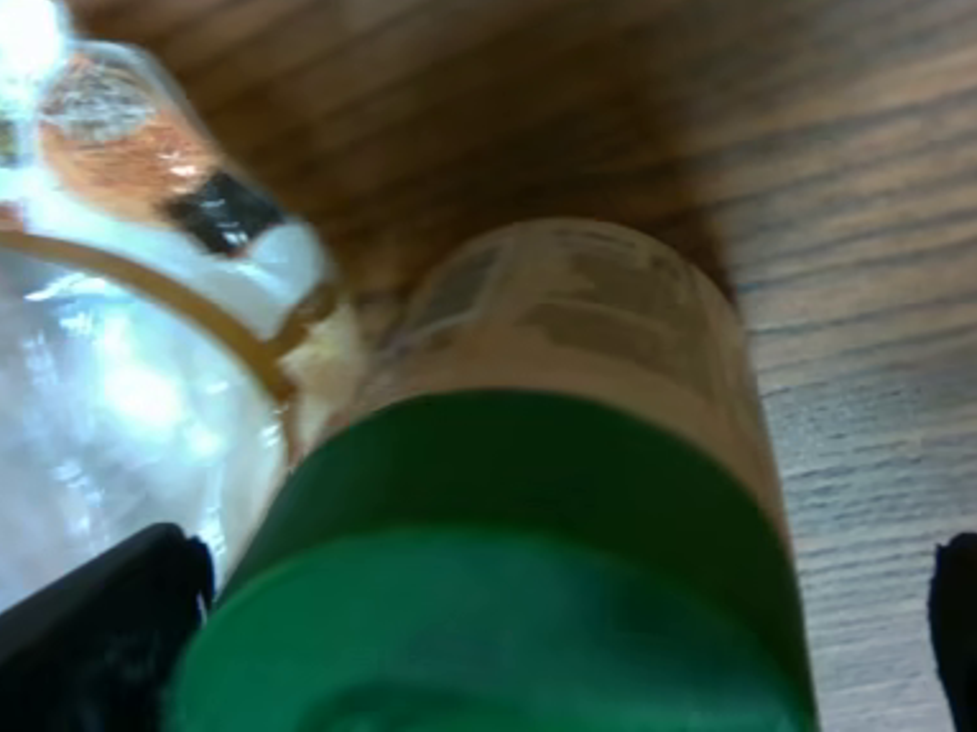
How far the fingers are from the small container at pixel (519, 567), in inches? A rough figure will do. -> Approx. 1 in
